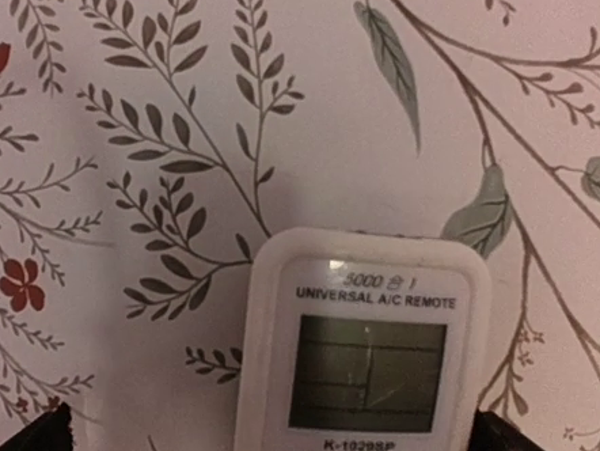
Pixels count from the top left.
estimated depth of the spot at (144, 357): 10.5 cm.
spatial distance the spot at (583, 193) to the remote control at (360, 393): 8.3 cm.
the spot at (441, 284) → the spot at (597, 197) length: 6.5 cm.
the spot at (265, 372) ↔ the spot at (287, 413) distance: 0.9 cm.
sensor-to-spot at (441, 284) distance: 8.7 cm.
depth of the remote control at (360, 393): 8.5 cm.
